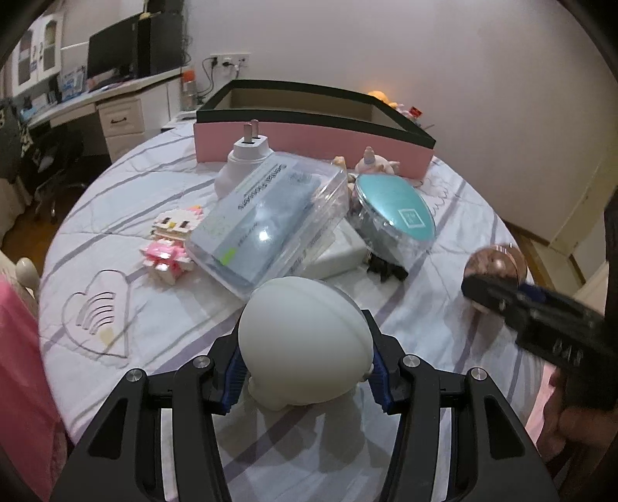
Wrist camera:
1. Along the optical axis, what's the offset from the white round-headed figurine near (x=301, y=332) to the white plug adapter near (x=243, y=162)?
Roughly 9.2 cm farther from the camera.
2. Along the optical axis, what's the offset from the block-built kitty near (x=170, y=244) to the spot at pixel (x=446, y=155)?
Roughly 123.0 cm farther from the camera.
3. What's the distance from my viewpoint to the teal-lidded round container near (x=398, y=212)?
Looks like 14.5 cm.
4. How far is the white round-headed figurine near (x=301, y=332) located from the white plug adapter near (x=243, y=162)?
My estimate is 13.9 cm.
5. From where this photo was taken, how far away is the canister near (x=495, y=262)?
The depth is 12.1 cm.
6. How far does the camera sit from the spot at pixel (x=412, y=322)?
The depth is 14.0 cm.
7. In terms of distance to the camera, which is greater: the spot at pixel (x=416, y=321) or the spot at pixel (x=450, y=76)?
My answer is the spot at pixel (x=450, y=76).
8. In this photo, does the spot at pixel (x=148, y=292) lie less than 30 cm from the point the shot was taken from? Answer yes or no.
Yes
